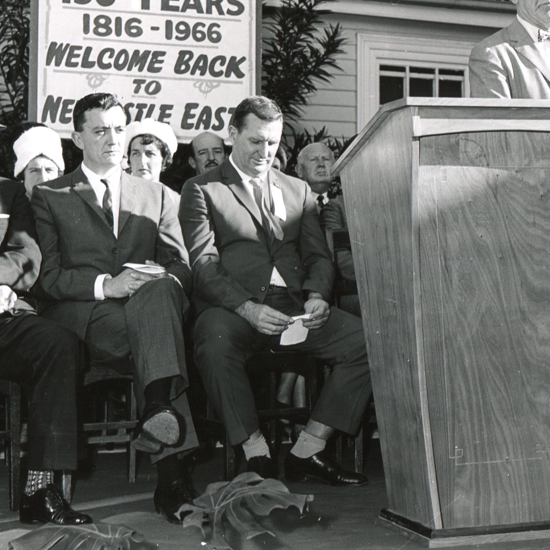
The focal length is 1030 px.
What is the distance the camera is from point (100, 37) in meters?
7.24

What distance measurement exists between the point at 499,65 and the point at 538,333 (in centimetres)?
88

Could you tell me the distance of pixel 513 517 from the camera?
2.83 meters

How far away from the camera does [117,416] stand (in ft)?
17.6

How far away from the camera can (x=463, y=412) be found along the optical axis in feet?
9.03

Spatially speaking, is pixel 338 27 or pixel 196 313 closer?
pixel 196 313

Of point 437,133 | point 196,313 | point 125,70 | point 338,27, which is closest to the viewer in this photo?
point 437,133

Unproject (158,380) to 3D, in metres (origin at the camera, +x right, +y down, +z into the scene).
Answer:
(-0.39, 0.35, 3.48)

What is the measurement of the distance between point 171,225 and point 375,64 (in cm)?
599

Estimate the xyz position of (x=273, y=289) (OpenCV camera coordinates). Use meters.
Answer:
(0.00, 0.06, 4.31)

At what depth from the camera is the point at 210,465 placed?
4542 mm

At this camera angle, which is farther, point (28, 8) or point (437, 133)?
point (28, 8)

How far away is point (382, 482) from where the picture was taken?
13.4 feet

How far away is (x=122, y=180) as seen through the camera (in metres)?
4.23

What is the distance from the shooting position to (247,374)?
13.3ft

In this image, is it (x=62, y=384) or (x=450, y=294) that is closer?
(x=450, y=294)

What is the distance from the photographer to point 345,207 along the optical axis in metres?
3.18

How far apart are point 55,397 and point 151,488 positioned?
2.35 feet

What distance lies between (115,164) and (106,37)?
3338mm

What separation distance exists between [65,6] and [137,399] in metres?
4.34

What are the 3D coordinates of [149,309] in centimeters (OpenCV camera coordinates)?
(-43, 12, 358)

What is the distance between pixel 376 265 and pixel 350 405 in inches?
45.4

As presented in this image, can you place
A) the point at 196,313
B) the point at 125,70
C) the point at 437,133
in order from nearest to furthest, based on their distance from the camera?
the point at 437,133 < the point at 196,313 < the point at 125,70
